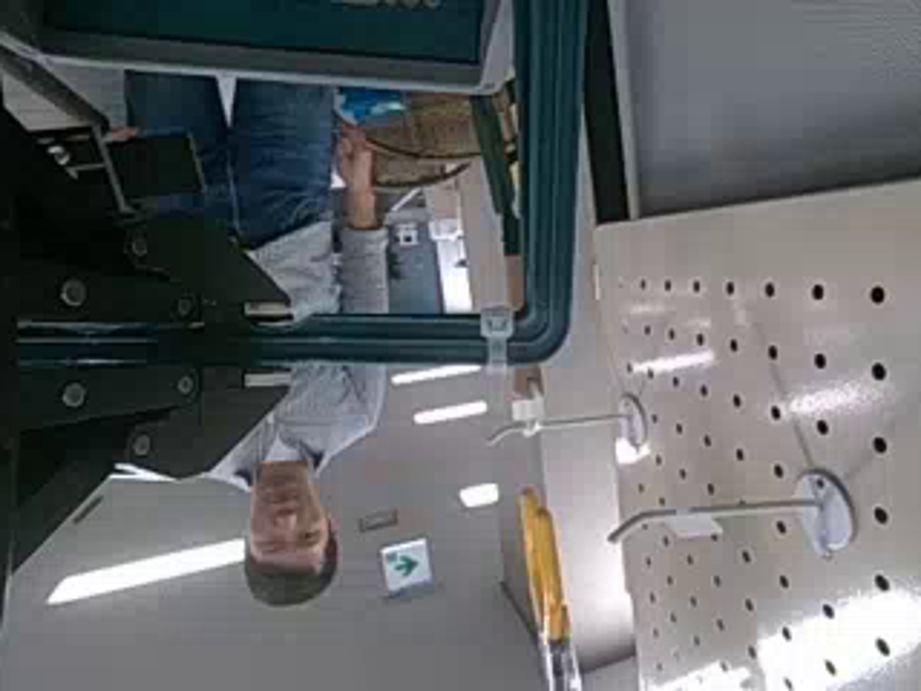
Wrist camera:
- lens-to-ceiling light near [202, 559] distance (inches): 124.5
